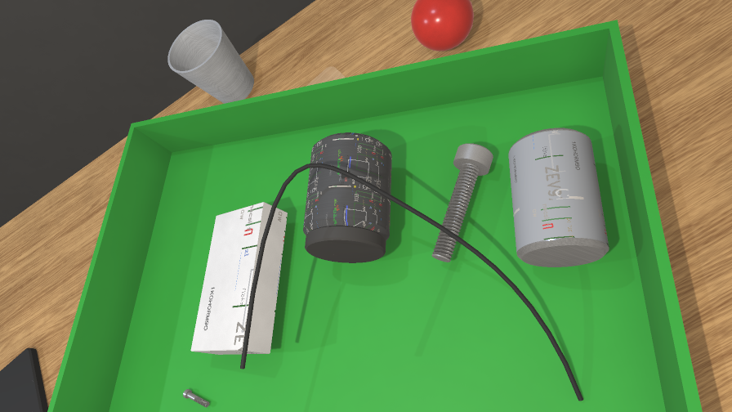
Q1. Work out how far the jar @ (345, 203) is from the camera's viewpoint.
A1. About 43.8 centimetres from the camera.

Q2. From the bolt @ (470, 169), how far is the box @ (237, 280)?
A2. Approximately 27.4 centimetres.

Q3. What's the difference between how far the spot at pixel (168, 299) is and how far the box @ (237, 280) is from the camera?
A3. The spot at pixel (168, 299) is farther by 9.1 centimetres.

